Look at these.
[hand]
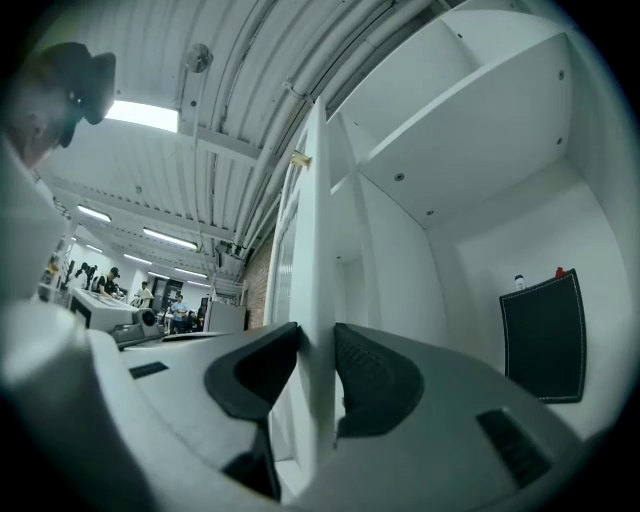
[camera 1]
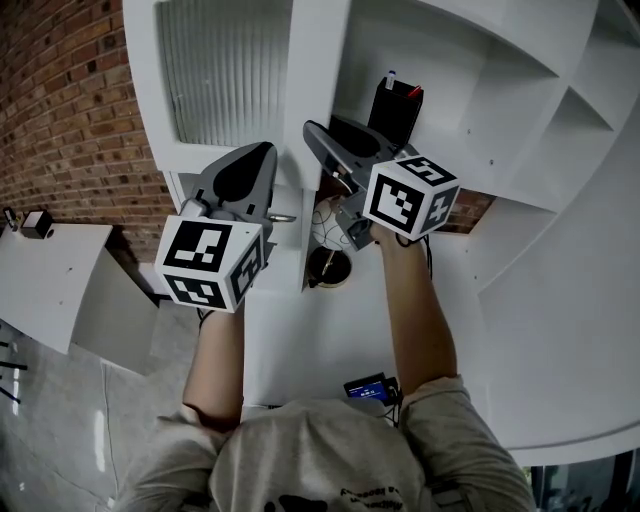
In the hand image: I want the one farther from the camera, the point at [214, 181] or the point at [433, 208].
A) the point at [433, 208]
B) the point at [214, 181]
B) the point at [214, 181]
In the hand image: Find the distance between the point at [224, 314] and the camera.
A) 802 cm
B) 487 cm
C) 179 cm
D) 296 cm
C) 179 cm
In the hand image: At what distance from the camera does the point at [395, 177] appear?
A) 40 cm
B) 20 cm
B) 20 cm
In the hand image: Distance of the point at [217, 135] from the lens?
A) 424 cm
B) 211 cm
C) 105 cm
C) 105 cm
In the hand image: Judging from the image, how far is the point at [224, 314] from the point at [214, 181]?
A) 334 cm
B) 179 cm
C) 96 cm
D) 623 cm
B) 179 cm
